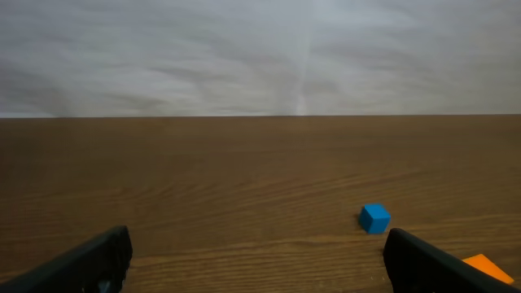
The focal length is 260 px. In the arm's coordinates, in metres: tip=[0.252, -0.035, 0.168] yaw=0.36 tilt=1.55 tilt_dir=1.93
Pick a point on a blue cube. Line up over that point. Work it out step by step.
Blue cube: pixel (374, 219)
Where the gripper would land: below the image
Error right in the image ~ 0.152 m
Error up in the image ~ 0.194 m
Image right, in the arm's axes = (cos(yaw), sin(yaw)) = (cos(0.36), sin(0.36)) = (0.936, 0.352)
Image up, in the arm's axes = (-sin(yaw), cos(yaw)) = (-0.352, 0.936)
Move = error right * image right + error up * image up = 0.152 * (0.936, 0.352) + 0.194 * (-0.352, 0.936) = (0.074, 0.235) m
Goal = tip + move = (0.252, -0.035) + (0.074, 0.235) = (0.326, 0.200) m
Distance to move = sqrt(0.074**2 + 0.235**2) = 0.246 m
Already lined up (within 0.02 m)? 0.246 >= 0.02, so no
